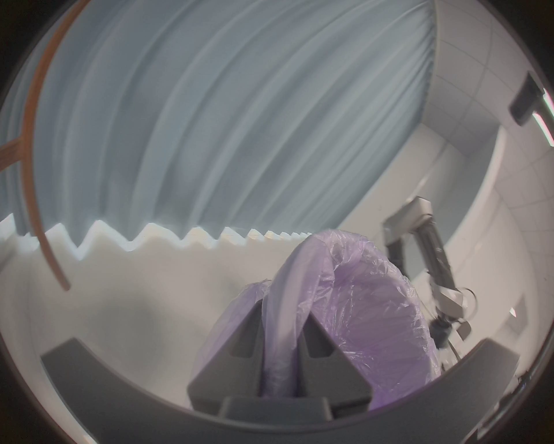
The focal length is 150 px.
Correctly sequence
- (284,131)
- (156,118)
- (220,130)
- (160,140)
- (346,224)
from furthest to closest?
(346,224)
(284,131)
(220,130)
(160,140)
(156,118)

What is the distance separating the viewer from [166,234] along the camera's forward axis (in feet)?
1.751

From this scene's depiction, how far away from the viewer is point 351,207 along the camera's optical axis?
205.1 centimetres

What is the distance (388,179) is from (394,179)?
9.3 centimetres

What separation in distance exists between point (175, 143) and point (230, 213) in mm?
350

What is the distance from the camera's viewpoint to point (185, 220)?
0.513 metres

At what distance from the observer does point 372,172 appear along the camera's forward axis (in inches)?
63.78

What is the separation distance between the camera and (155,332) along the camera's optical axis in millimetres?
273

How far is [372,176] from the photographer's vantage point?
1.707m

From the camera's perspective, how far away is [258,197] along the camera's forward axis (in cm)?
73.7

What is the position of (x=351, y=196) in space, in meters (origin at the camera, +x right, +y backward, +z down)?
(0.903, -1.689, -0.309)

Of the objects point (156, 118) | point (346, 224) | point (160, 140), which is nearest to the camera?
point (156, 118)

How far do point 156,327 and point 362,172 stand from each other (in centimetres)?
182.7

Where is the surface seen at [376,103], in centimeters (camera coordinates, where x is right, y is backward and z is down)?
(64.9, -70.1, -77.5)

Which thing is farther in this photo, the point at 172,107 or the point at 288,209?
the point at 288,209

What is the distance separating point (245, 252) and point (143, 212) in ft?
1.721

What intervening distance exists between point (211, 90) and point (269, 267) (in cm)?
81.9

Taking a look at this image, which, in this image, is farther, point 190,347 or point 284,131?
point 284,131

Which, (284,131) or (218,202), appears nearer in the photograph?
(284,131)

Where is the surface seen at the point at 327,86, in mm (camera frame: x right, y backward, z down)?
(194, -434, -515)

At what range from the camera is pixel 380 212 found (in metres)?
2.057

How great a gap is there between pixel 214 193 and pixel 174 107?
0.368 meters

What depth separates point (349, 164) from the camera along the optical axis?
3.577ft
